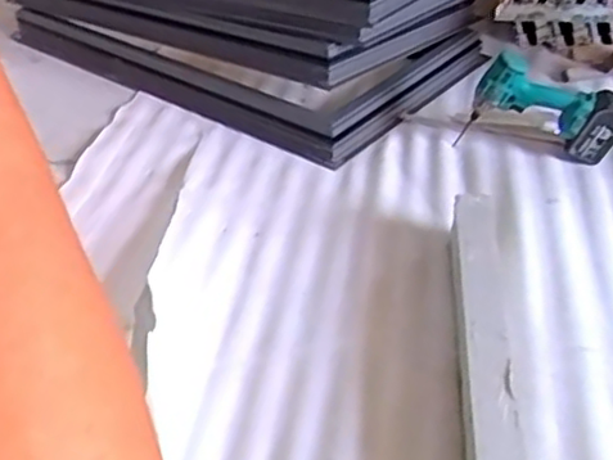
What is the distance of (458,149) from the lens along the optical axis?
1545mm

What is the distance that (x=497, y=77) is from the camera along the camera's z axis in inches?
56.46

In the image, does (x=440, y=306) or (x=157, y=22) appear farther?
(x=157, y=22)

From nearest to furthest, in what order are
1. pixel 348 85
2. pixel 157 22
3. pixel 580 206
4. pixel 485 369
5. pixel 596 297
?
pixel 485 369, pixel 596 297, pixel 580 206, pixel 348 85, pixel 157 22

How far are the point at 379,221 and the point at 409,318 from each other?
8.76 inches

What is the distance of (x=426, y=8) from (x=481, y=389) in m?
1.02

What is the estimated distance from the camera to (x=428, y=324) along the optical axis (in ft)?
3.81

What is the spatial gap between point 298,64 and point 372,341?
0.64 meters

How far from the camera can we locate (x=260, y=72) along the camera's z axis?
1.64 metres

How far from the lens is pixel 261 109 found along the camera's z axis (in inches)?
64.58

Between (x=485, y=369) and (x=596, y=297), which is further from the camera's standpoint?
(x=596, y=297)

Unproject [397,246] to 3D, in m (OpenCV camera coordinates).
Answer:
(0.148, 0.026, 1.289)

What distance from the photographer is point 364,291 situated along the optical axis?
49.08 inches

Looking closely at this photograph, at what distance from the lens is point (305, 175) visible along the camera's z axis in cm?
151.6

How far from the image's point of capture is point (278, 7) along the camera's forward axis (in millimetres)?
1577

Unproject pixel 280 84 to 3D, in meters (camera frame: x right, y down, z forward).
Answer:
(-0.052, -0.296, 1.612)

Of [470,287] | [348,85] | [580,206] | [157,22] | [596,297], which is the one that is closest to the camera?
[470,287]

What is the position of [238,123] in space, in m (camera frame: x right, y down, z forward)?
(-0.143, -0.222, 1.665)

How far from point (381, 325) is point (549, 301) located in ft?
0.85

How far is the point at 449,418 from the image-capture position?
3.377 ft

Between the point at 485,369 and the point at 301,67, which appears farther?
the point at 301,67

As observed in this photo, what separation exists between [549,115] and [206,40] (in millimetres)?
729

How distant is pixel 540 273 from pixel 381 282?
9.87 inches
